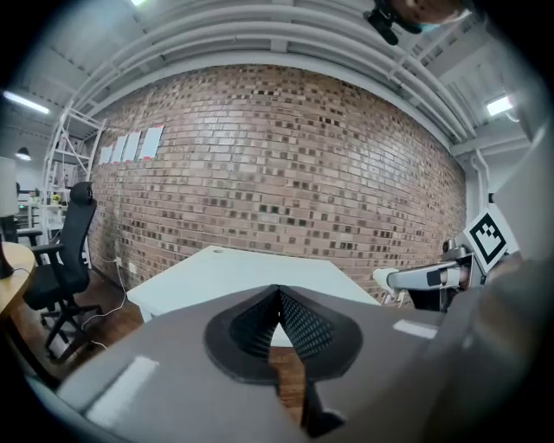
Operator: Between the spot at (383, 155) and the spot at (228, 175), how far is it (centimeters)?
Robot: roughly 124.4 cm
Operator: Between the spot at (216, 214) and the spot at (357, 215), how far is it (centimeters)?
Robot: roughly 97.1 cm
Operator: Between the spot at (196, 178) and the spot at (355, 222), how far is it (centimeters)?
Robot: roughly 115.3 cm
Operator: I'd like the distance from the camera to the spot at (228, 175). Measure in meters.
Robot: Estimated at 0.800 m.
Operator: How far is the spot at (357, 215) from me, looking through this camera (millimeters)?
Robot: I'd estimate 853 mm.
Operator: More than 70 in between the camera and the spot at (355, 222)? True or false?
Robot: false
